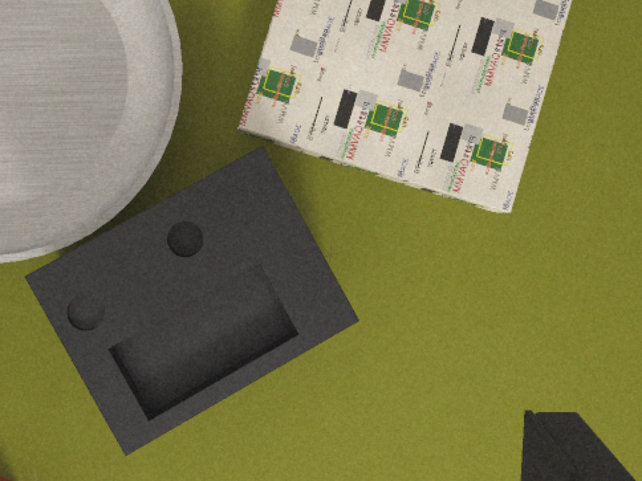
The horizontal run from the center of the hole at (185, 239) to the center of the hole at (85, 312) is 54 mm.
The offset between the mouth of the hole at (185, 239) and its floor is 12 mm.
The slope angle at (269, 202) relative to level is 0 degrees.
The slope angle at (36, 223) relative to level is 25 degrees.
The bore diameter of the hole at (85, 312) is 16 mm.
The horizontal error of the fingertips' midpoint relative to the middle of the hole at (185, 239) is 23 mm.
